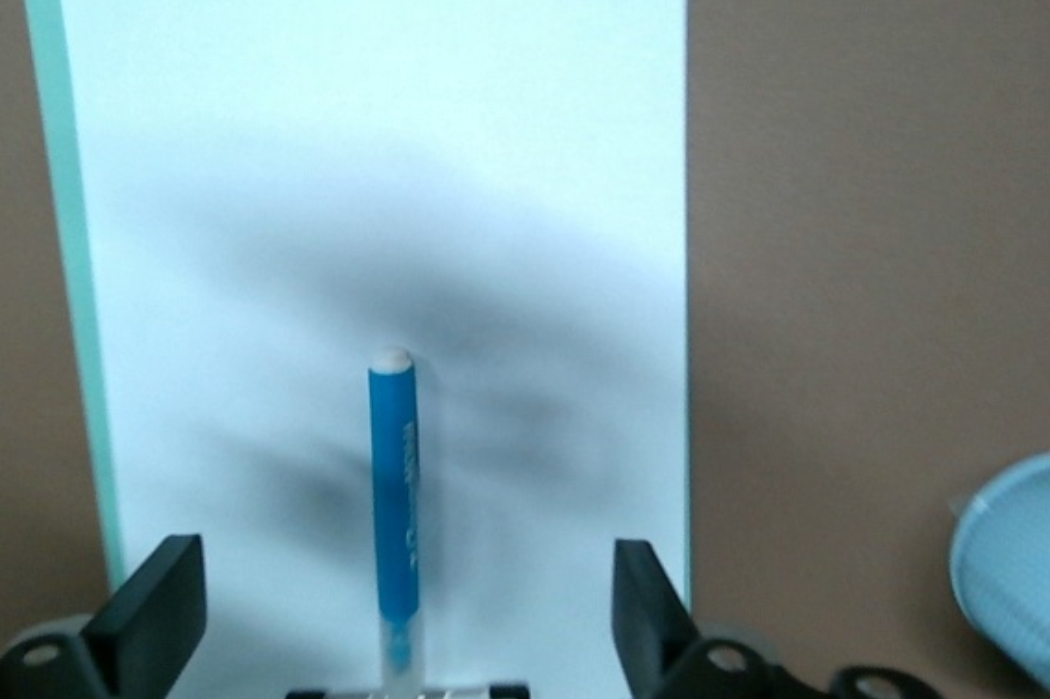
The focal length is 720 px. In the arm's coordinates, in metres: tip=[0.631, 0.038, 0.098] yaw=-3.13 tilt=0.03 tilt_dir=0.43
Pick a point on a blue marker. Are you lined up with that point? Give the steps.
Blue marker: at (394, 489)
Spot straight below the gripper: (438, 427)
Error right in the picture ~ -0.014 m
Error up in the picture ~ -0.018 m
Picture right, in the arm's axes = (cos(yaw), sin(yaw)) = (cos(-3.13), sin(-3.13)) = (-1.000, -0.012)
Picture up, in the arm's axes = (-sin(yaw), cos(yaw)) = (0.012, -1.000)
Move = error right * picture right + error up * picture up = -0.014 * (-1.000, -0.012) + (-0.018) * (0.012, -1.000) = (0.014, 0.018) m
New position = tip + move = (0.631, 0.038) + (0.014, 0.018) = (0.645, 0.056) m
Distance to move = sqrt(0.014**2 + 0.018**2) = 0.023 m
Lined up (within 0.02 m)? 0.023 >= 0.02, so no
